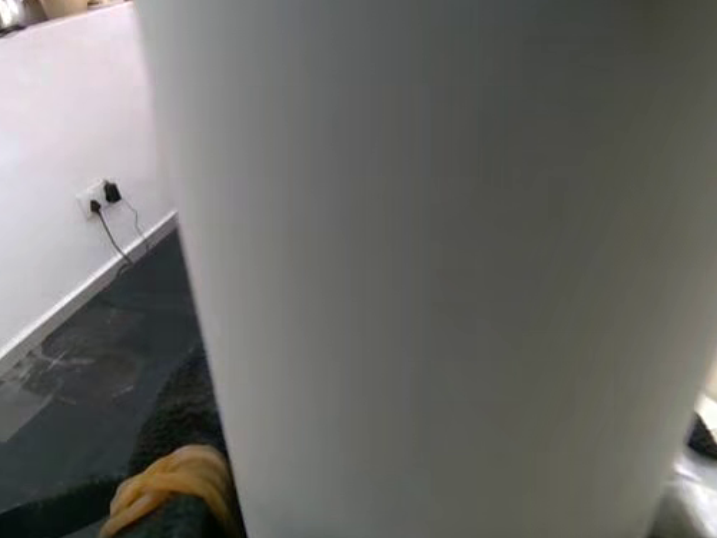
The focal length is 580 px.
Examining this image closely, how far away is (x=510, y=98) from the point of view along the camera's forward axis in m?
0.042

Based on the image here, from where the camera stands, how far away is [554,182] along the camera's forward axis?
0.044 meters

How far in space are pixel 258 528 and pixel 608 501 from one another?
40 mm

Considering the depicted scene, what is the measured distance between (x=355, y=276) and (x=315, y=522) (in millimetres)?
33

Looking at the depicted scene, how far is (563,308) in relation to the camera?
50mm

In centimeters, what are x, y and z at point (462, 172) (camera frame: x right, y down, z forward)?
(0.8, -0.7, 4.5)

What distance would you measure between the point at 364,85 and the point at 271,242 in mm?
17

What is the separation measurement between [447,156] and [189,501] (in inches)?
1.92

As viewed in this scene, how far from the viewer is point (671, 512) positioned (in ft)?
0.226

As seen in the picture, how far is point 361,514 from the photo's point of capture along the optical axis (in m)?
0.064

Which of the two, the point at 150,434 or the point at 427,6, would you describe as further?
the point at 150,434

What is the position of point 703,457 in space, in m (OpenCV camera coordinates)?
(0.042, 0.023, 0.074)

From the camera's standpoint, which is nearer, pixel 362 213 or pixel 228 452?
pixel 362 213

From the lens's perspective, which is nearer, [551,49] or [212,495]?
[551,49]

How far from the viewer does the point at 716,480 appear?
0.237ft

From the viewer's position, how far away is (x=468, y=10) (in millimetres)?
40

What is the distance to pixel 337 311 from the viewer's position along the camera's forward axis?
53mm

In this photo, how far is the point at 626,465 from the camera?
61 millimetres

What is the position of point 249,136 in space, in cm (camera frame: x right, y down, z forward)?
(-0.9, -1.1, 4.9)

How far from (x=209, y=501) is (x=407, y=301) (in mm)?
36
